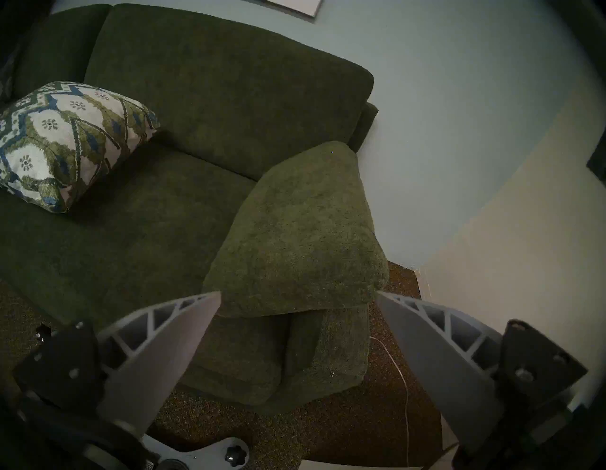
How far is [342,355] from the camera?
1.115 ft

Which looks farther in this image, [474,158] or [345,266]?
[474,158]

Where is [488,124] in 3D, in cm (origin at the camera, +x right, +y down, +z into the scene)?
(86.8, -49.7, 90.1)

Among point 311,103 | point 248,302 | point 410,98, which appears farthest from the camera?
point 410,98

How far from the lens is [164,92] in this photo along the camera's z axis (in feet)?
2.099

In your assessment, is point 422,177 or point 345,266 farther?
point 422,177

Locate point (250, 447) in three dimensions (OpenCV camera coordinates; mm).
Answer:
(-161, 712, 649)

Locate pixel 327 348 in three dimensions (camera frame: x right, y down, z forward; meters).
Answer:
(0.043, 0.176, 0.340)

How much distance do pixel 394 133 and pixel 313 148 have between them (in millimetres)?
641

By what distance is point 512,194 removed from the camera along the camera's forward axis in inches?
38.81

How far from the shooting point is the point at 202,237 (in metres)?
0.509

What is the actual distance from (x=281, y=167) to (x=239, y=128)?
0.729 ft

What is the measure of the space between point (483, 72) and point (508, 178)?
1.876ft

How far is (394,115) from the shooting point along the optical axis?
3.224ft

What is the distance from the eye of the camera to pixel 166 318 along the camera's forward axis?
3.12 inches

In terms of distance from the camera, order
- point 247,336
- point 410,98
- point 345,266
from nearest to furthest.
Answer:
point 345,266, point 247,336, point 410,98

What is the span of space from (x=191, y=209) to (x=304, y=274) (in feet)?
1.268

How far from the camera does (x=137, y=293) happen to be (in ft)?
1.257

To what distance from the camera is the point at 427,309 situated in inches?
3.26

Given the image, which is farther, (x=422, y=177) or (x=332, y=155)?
(x=422, y=177)

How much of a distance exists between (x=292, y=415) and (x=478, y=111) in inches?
57.75

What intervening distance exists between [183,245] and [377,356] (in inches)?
39.73

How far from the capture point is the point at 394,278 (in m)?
1.479
